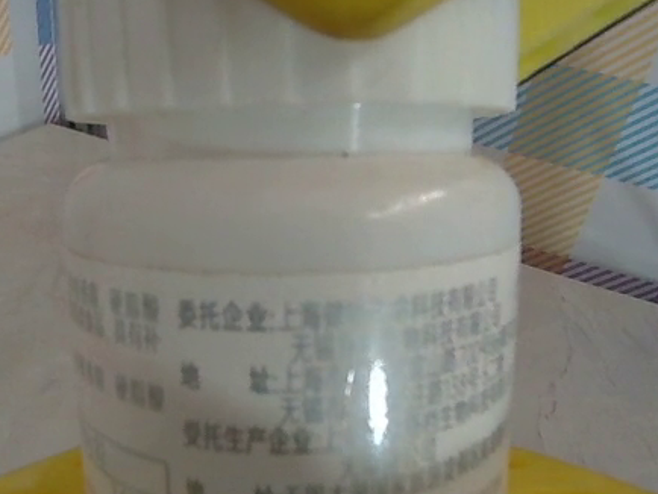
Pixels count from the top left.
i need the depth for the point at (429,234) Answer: 4.9 cm
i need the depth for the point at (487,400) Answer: 5.6 cm
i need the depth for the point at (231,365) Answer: 4.7 cm
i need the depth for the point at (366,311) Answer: 4.7 cm
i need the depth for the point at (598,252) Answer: 59.0 cm
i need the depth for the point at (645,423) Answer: 38.8 cm
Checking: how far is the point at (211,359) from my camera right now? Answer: 4.7 cm
